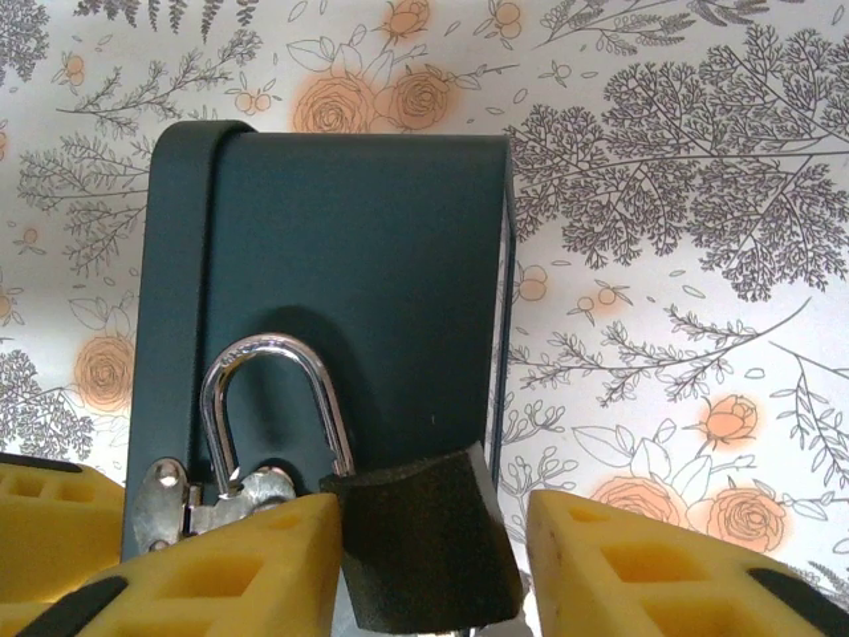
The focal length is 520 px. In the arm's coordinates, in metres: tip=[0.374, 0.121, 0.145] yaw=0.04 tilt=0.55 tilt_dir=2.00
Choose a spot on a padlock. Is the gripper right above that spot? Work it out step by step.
Padlock: at (406, 539)
Going straight down, the gripper lands at: (438, 510)
Error right in the picture: about -0.006 m
Error up in the picture: about -0.006 m
Picture right, in the arm's axes = (cos(yaw), sin(yaw)) = (cos(0.04), sin(0.04)) = (0.999, 0.040)
Picture up, in the arm's axes = (-sin(yaw), cos(yaw)) = (-0.040, 0.999)
Move = error right * picture right + error up * picture up = -0.006 * (0.999, 0.040) + (-0.006) * (-0.040, 0.999) = (-0.006, -0.006) m
Target = tip + move = (0.374, 0.121) + (-0.006, -0.006) = (0.368, 0.115) m
Length of the move = sqrt((-0.006)^2 + (-0.006)^2) = 0.008 m
Lined up (within 0.02 m)? 0.008 < 0.02, so yes
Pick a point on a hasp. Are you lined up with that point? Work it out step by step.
Hasp: at (243, 504)
Going straight down, the gripper lands at: (438, 510)
Error right in the picture: about -0.040 m
Error up in the picture: about 0.000 m
Picture right, in the arm's axes = (cos(yaw), sin(yaw)) = (cos(0.04), sin(0.04)) = (0.999, 0.040)
Picture up, in the arm's axes = (-sin(yaw), cos(yaw)) = (-0.040, 0.999)
Move = error right * picture right + error up * picture up = -0.040 * (0.999, 0.040) + 0.000 * (-0.040, 0.999) = (-0.040, -0.002) m
Target = tip + move = (0.374, 0.121) + (-0.040, -0.002) = (0.334, 0.119) m
Length of the move = sqrt((-0.040)^2 + (-0.002)^2) = 0.040 m
Lined up (within 0.02 m)? 0.040 >= 0.02, so no
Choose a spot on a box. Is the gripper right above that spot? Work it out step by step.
Box: at (358, 239)
Going straight down, the gripper lands at: (438, 510)
Error right in the picture: about -0.015 m
Error up in the picture: about 0.052 m
Picture right, in the arm's axes = (cos(yaw), sin(yaw)) = (cos(0.04), sin(0.04)) = (0.999, 0.040)
Picture up, in the arm's axes = (-sin(yaw), cos(yaw)) = (-0.040, 0.999)
Move = error right * picture right + error up * picture up = -0.015 * (0.999, 0.040) + 0.052 * (-0.040, 0.999) = (-0.017, 0.051) m
Target = tip + move = (0.374, 0.121) + (-0.017, 0.051) = (0.357, 0.172) m
Length of the move = sqrt((-0.017)^2 + 0.051^2) = 0.054 m
Lined up (within 0.02 m)? 0.054 >= 0.02, so no
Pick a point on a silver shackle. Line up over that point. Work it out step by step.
Silver shackle: at (272, 398)
Going straight down, the gripper lands at: (438, 510)
Error right in the picture: about -0.034 m
Error up in the picture: about 0.020 m
Picture right, in the arm's axes = (cos(yaw), sin(yaw)) = (cos(0.04), sin(0.04)) = (0.999, 0.040)
Picture up, in the arm's axes = (-sin(yaw), cos(yaw)) = (-0.040, 0.999)
Move = error right * picture right + error up * picture up = -0.034 * (0.999, 0.040) + 0.020 * (-0.040, 0.999) = (-0.035, 0.019) m
Target = tip + move = (0.374, 0.121) + (-0.035, 0.019) = (0.339, 0.140) m
Length of the move = sqrt((-0.035)^2 + 0.019^2) = 0.040 m
Lined up to begin with (within 0.02 m)? 0.040 >= 0.02, so no
